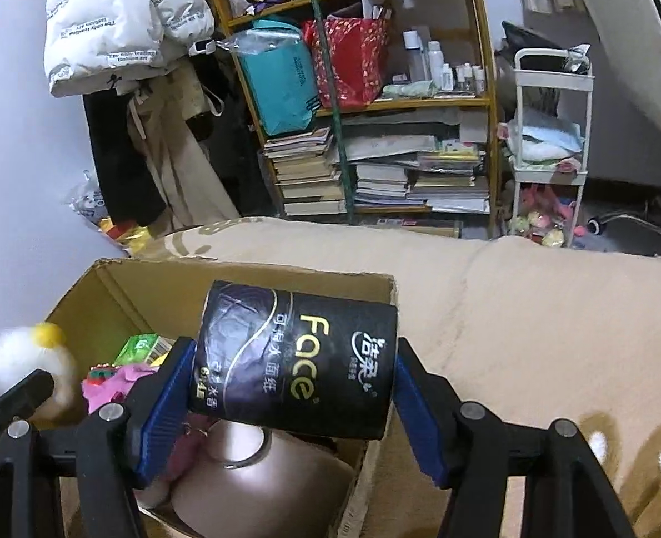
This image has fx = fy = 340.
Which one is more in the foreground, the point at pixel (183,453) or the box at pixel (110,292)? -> The point at pixel (183,453).
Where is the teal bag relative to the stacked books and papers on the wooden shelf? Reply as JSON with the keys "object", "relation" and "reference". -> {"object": "teal bag", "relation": "above", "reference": "stacked books and papers"}
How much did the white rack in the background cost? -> Can't tell from the photo.
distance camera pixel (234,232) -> 48.4 centimetres.
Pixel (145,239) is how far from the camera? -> 101.9 centimetres.
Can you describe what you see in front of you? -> A black gripper holds a dark wrapped roll labelled "Face" above an open cardboard box of toys and other items on a beige blanket, with a cluttered shelf and a white rack behind.
